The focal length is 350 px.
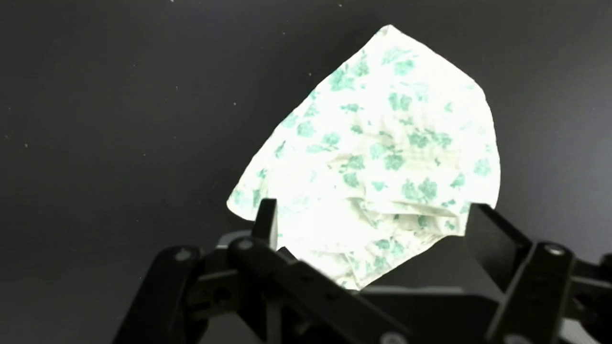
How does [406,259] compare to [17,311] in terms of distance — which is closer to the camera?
[406,259]

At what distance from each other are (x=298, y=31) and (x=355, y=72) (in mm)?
45

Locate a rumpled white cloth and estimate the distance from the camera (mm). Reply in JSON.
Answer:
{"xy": [391, 123], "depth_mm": 239}

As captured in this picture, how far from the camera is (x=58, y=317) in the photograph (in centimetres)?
35.4

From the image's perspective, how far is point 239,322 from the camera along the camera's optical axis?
0.359 meters

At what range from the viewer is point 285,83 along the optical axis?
240 millimetres

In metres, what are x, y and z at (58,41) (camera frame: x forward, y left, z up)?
(0.223, 0.159, 0.084)

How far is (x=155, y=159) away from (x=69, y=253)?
0.439 ft

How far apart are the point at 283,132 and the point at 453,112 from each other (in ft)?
0.379

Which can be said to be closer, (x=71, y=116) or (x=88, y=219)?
(x=71, y=116)

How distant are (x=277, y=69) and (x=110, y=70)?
11.0 cm

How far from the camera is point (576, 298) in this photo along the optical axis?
4.49 inches

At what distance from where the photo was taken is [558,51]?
0.765 ft

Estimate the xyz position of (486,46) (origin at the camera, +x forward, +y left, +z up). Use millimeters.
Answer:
(230, -117, 84)

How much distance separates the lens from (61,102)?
0.243 meters

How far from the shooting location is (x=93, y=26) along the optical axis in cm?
22.0

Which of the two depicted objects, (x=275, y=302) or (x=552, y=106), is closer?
(x=275, y=302)

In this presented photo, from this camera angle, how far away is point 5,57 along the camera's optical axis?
22.8cm
